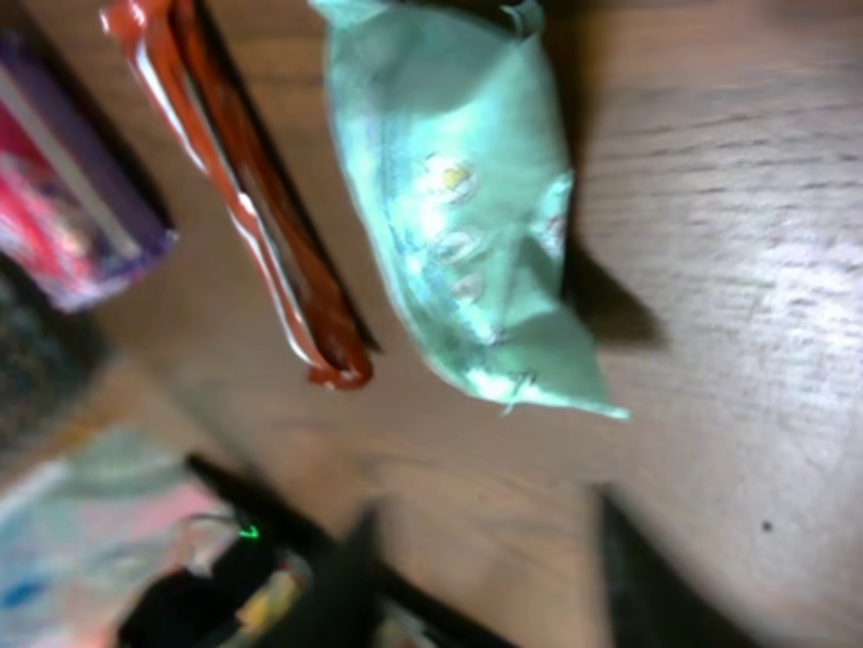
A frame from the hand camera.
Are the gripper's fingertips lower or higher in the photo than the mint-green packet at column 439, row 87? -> Lower
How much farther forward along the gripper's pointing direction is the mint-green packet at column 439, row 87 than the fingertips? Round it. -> 0.06 metres
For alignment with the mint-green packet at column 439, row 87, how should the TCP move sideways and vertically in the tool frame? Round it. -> Left by 0.01 metres, then up by 0.06 metres
